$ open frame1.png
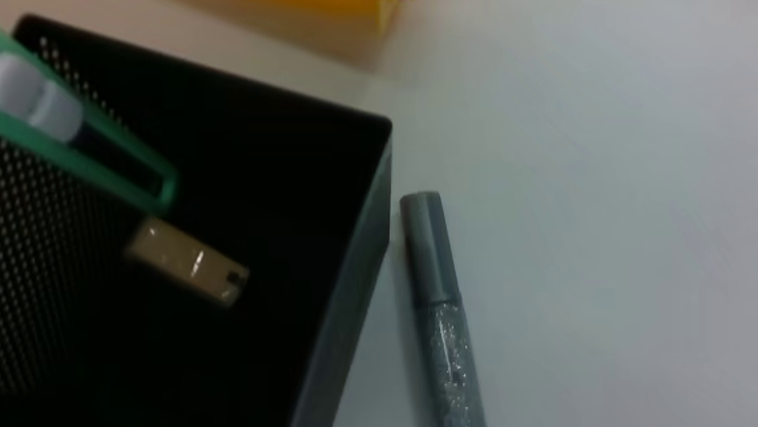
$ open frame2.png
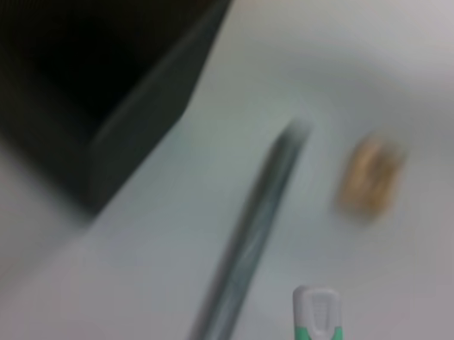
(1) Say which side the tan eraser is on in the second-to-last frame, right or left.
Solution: left
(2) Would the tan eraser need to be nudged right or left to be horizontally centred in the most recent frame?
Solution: left
